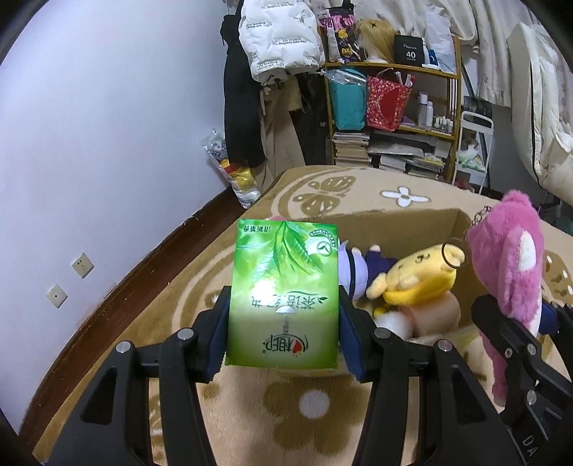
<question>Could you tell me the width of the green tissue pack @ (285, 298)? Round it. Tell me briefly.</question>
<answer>Just about 5 centimetres.</answer>
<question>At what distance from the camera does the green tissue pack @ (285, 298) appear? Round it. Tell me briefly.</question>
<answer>Roughly 10 centimetres.</answer>
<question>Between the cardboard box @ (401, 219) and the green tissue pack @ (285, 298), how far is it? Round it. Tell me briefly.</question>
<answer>About 19 centimetres, straight-line.</answer>
